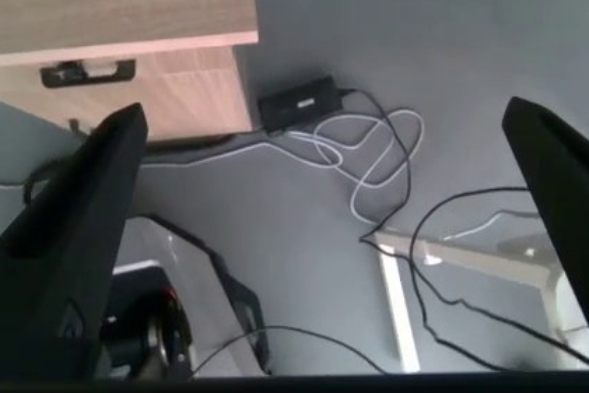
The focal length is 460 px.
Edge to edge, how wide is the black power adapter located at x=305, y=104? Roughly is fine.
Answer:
Best guess: 0.1 m.
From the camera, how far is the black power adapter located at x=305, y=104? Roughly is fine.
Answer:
Close to 1.2 m.
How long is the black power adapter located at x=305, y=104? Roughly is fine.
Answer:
Best guess, 0.2 m.
